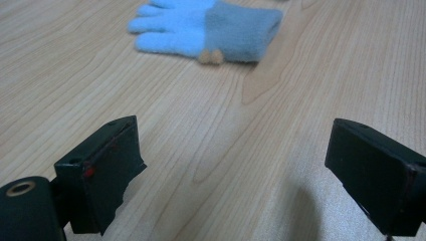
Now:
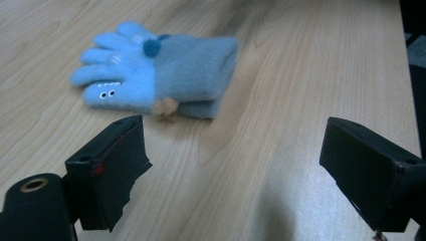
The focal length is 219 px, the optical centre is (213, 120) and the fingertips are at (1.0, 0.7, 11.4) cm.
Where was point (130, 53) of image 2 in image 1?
[183, 11]
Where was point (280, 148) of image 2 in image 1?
[325, 96]
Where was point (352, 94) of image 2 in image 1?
[405, 54]
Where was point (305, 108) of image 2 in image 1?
[353, 64]
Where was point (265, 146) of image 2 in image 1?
[310, 92]
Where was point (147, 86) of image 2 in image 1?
[196, 39]
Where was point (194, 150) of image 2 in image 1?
[238, 90]
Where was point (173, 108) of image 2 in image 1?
[219, 60]
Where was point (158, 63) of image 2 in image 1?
[209, 22]
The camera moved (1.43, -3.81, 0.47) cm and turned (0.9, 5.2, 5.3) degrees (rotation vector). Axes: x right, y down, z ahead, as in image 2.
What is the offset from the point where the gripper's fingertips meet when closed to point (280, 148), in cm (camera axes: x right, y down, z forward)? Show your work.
Match in image 1: (325, 96)
Lens distortion: small
With the camera's turn undone = (325, 96) rotated by (-0.9, -5.2, -5.3) degrees = (298, 91)
Parallax in y = 91 - 148 = -57 px
Pixels from centre = 91 - 120 = -29 px
Depth = (focal length * move down - pixels from centre * move ahead) / parallax = (219 * (-3.81) - (-29) * 0.47) / (-57) = (-834.39 - (-13.63)) / (-57) = -820.76 / (-57) = 14.4 cm
Right of the camera = (x - centre x) * depth / focal length = (280 - 213) * 14.4 / 219 = 4.4 cm
Down from the camera = (y - centre y) * depth / focal length = (148 - 120) * 14.4 / 219 = 1.8 cm
Offset = (right, down, depth) - fingertips = (4.4, 1.8, 14.4) - (1.0, 0.7, 11.4) = (3.4, 1.1, 3.0) cm
Between the fingers? no
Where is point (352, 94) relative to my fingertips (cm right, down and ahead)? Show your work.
Match in image 1: (405, 54)
Lens distortion: small
With the camera's turn undone = (405, 54) rotated by (-0.9, -5.2, -5.3) degrees = (366, 47)
Parallax in y = 47 - 94 = -47 px
Pixels from centre = 47 - 120 = -73 px
Depth = (focal length * move down - pixels from centre * move ahead) / parallax = (219 * (-3.81) - (-73) * 0.47) / (-47) = (-834.39 - (-34.31)) / (-47) = -800.08 / (-47) = 17.0 cm
Right of the camera = (x - centre x) * depth / focal length = (352 - 213) * 17.0 / 219 = 10.8 cm
Down from the camera = (y - centre y) * depth / focal length = (94 - 120) * 17.0 / 219 = -2.0 cm
Offset = (right, down, depth) - fingertips = (10.8, -2.0, 17.0) - (1.0, 0.7, 11.4) = (9.8, -2.7, 5.6) cm
Between the fingers? no
